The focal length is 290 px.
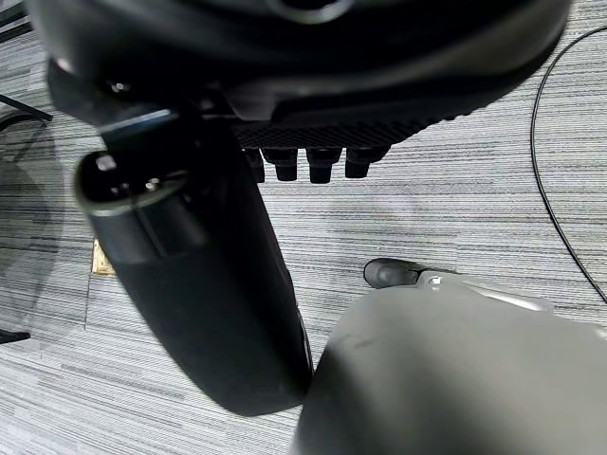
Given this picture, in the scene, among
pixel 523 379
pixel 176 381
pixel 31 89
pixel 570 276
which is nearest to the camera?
pixel 523 379

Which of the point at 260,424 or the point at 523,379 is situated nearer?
the point at 523,379

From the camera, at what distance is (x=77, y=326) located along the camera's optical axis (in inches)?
32.65

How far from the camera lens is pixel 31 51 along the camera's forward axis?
105.9 centimetres

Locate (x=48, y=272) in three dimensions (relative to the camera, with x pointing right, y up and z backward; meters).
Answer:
(-0.786, -0.112, -0.887)

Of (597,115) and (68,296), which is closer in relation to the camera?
(597,115)

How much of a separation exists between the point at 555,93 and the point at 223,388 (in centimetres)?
76.1

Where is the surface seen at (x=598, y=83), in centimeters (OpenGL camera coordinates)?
(55.6, 28.6, -52.3)

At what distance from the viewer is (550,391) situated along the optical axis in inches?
4.00

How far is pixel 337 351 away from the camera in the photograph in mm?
103

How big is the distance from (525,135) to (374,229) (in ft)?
1.11

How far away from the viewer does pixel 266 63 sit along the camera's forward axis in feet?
0.16

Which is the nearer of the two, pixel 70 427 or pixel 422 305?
pixel 422 305

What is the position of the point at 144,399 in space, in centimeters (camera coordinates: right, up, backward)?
(-40.8, -42.2, -74.1)

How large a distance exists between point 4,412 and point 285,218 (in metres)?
1.12

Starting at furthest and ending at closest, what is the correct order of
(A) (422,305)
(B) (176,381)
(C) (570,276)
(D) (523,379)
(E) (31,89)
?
(E) (31,89), (B) (176,381), (C) (570,276), (A) (422,305), (D) (523,379)

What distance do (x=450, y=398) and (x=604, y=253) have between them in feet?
2.11

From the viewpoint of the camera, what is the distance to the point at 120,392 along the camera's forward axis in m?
0.76

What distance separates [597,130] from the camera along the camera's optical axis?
520 millimetres

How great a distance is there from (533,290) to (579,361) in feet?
1.72

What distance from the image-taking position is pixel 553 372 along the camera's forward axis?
4.39 inches

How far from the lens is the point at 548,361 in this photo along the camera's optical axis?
4.62 inches

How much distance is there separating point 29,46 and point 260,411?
5.313 ft
